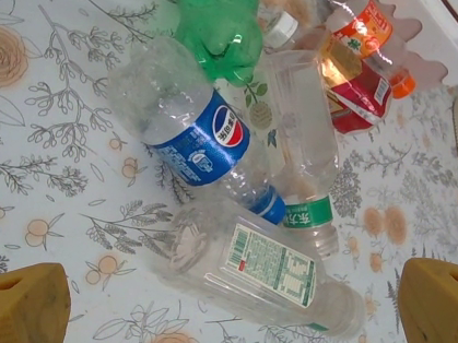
Operator: If the screen darkens row by row starting at the bottom, which of the white label at x=259, y=259 or the green bottle at x=219, y=28 goes dark first?
Robot: the white label
Operator: If a banner gradually covered the image from the bottom up, which of the white label at x=259, y=259 or the Pepsi bottle at x=162, y=97 would be hidden first?
Robot: the white label
Operator: Which side of the Pepsi bottle at x=162, y=97 needs a block so the white label at x=259, y=259 can't slide sideways into it, left or right, from the camera's view?
Robot: right
